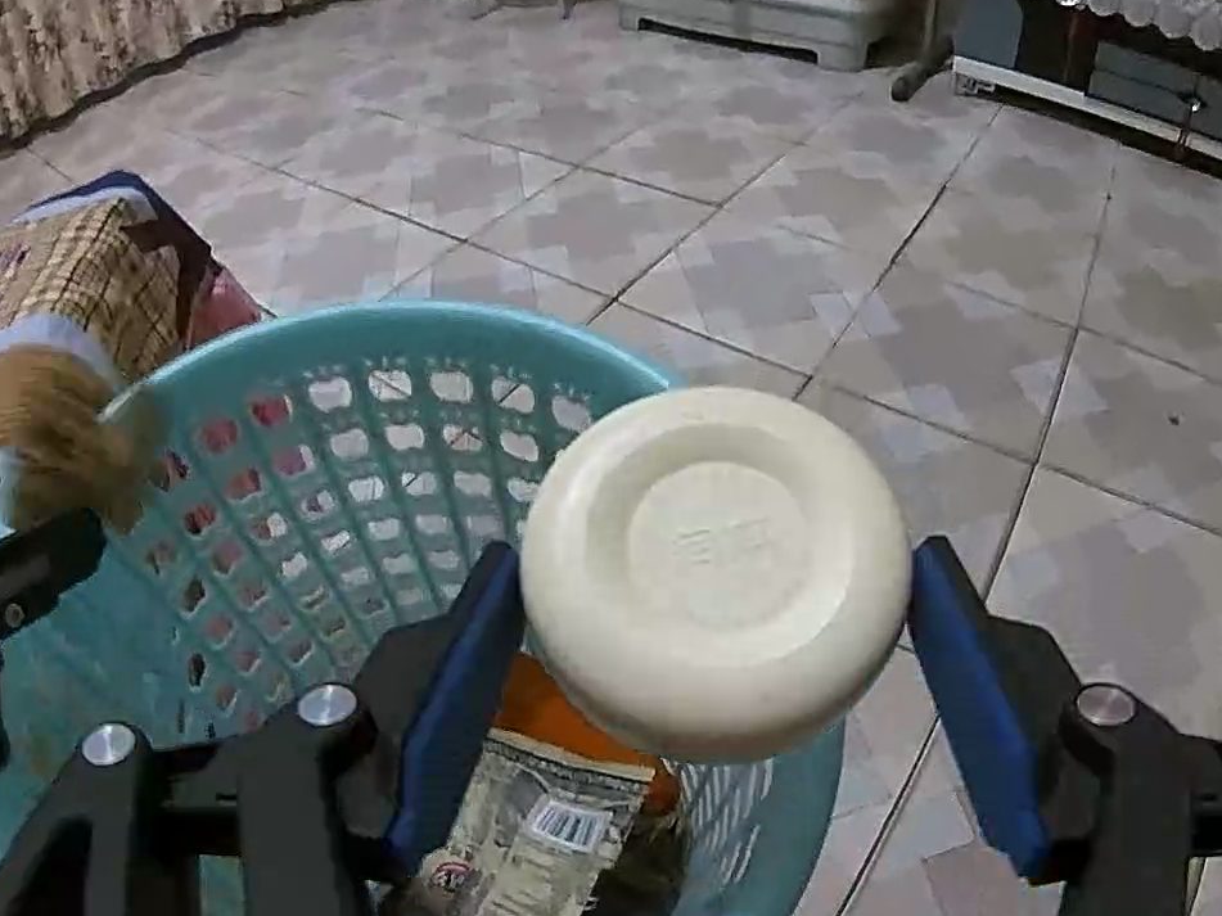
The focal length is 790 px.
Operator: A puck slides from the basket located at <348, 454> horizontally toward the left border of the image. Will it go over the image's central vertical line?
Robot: No.
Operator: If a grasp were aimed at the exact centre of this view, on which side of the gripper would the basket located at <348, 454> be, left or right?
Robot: Left.
